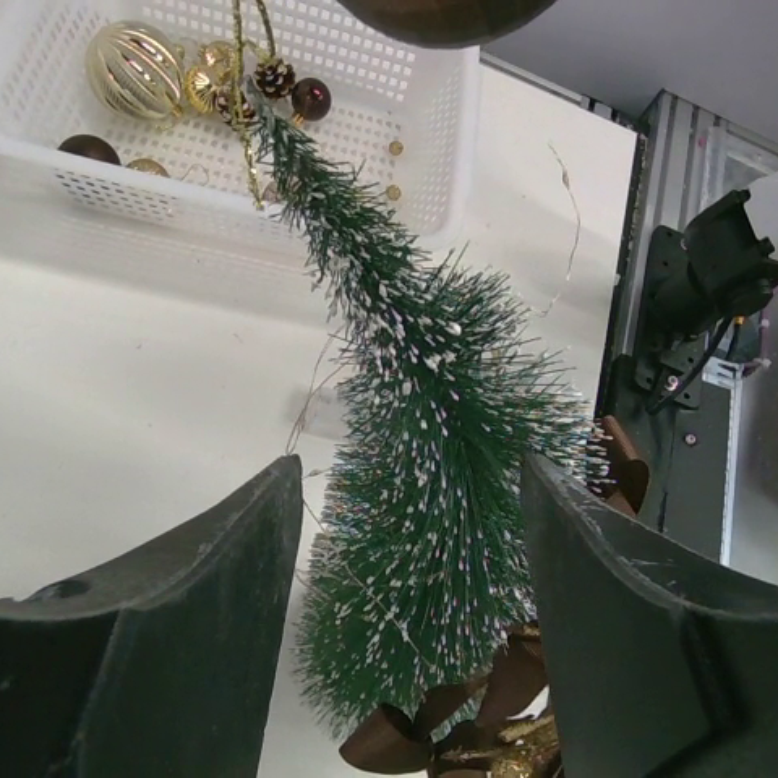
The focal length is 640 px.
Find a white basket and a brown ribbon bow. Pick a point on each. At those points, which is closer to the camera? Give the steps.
White basket: at (402, 93), depth ~ 62.2 cm
Brown ribbon bow: at (391, 744), depth ~ 20.6 cm
Compare the depths: 20.6 < 62.2
Closer to the camera: brown ribbon bow
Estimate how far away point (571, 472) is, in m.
0.168
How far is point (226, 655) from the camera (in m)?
0.091
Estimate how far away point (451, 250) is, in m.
0.591
